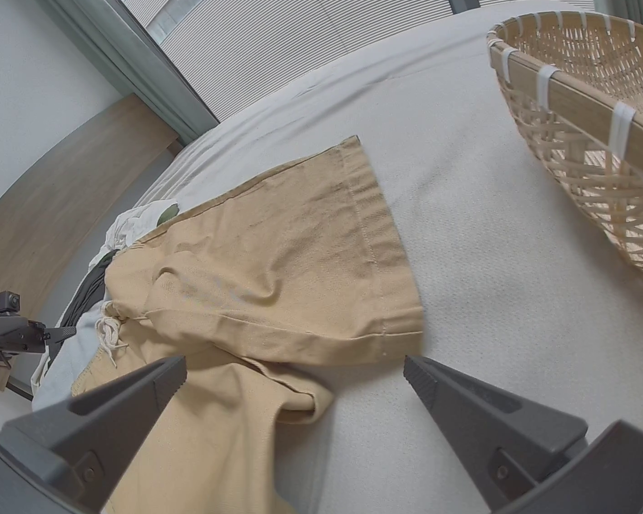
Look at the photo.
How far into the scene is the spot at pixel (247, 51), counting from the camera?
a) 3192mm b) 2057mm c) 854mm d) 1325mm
c

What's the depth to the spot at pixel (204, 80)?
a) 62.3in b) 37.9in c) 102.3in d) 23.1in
b

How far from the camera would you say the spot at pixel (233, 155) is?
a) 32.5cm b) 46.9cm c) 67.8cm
b

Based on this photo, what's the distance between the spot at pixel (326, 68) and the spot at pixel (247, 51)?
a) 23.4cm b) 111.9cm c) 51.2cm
c

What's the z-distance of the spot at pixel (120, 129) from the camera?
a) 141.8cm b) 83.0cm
b

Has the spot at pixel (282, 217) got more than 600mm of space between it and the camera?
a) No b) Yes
a

